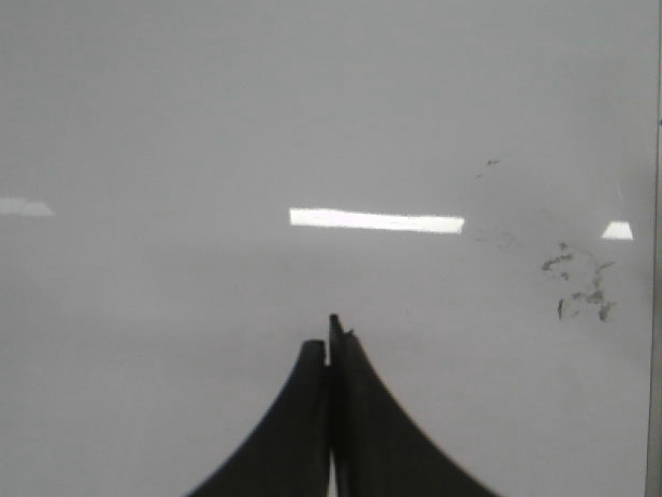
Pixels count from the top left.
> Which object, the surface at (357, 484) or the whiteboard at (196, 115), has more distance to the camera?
the whiteboard at (196, 115)
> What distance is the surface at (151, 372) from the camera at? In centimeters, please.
39.9 cm
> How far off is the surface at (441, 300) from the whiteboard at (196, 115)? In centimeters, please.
22.6 cm
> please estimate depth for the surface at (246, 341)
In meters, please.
0.396 m
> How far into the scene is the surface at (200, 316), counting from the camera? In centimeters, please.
39.6 cm
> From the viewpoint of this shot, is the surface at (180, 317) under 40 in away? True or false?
true
